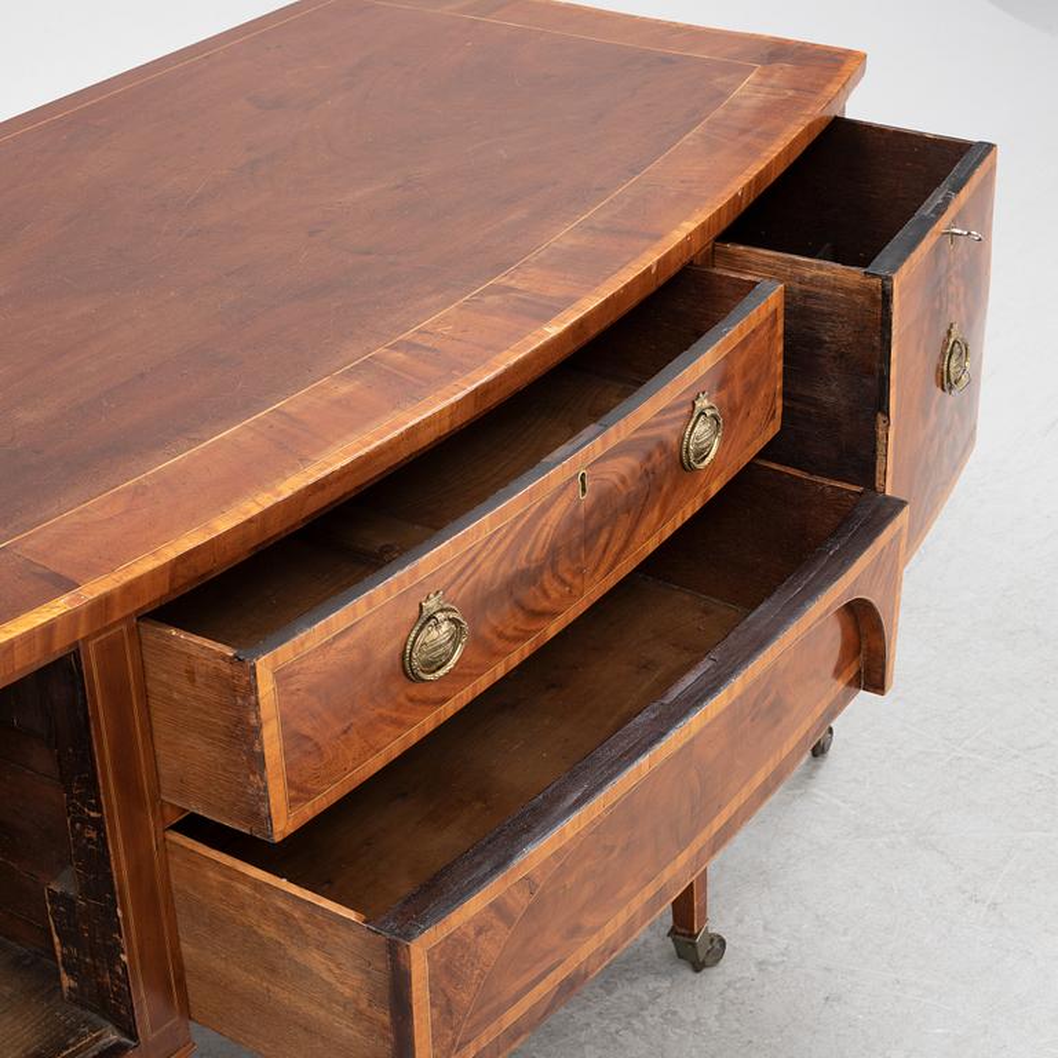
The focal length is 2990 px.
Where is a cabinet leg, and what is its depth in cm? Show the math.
Location: (695, 927)
Edges: (689, 885), (701, 970)
Size in pixels = √((701 - 689)² + (970 - 885)²) = 86 px
True size ≈ 8.1 cm
Depth = focal length · true size / size in pixels = 2990 · 8.1 / 86 = 281.6 cm
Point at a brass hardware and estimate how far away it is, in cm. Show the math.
Location: (434, 639)
Edges: (420, 682), (442, 593)
Size in pixels = √((442 - 420)² + (682 - 593)²) = 92 px
True size ≈ 7.0 cm
Depth = focal length · true size / size in pixels = 2990 · 7.0 / 92 = 227.5 cm
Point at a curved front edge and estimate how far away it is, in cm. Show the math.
Location: (646, 803)
Edges: (407, 1039), (903, 551)
Size in pixels = √((903 - 407)² + (1039 - 551)²) = 696 px
True size ≈ 55.2 cm
Depth = focal length · true size / size in pixels = 2990 · 55.2 / 696 = 237.1 cm
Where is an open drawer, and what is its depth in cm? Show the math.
Location: (455, 559)
Edges: (163, 780), (780, 317)
Size in pixels = √((780 - 163)² + (780 - 317)²) = 771 px
True size ≈ 61.1 cm
Depth = focal length · true size / size in pixels = 2990 · 61.1 / 771 = 237.0 cm
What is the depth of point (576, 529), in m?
2.41
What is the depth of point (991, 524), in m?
3.51
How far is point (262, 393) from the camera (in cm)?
234.3
